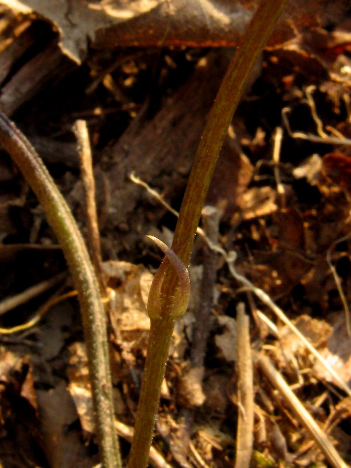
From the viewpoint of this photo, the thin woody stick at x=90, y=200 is 13.2 centimetres away.
